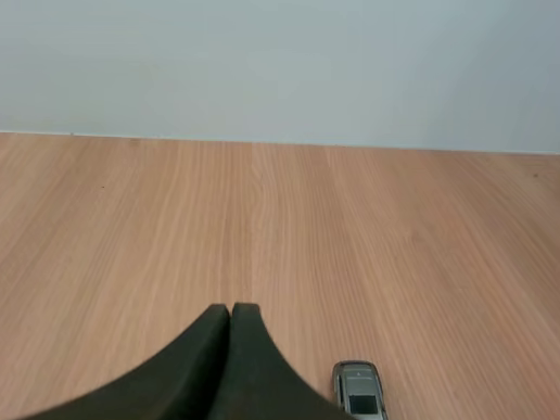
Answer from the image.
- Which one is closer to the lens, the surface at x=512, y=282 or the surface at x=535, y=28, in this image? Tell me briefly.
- The surface at x=512, y=282, by the look of it.
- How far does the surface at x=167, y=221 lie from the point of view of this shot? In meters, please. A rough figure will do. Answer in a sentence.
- It's 0.36 meters away.
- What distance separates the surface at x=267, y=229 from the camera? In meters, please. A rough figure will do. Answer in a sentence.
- Its depth is about 0.36 meters.
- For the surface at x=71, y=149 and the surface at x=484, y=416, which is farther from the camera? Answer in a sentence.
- The surface at x=71, y=149 is farther.
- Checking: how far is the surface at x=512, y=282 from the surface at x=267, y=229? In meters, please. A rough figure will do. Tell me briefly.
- Somewhere around 0.20 meters.
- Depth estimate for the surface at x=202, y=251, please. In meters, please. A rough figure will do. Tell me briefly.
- About 0.33 meters.
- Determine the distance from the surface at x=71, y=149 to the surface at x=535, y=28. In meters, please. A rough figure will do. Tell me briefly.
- ~0.50 meters
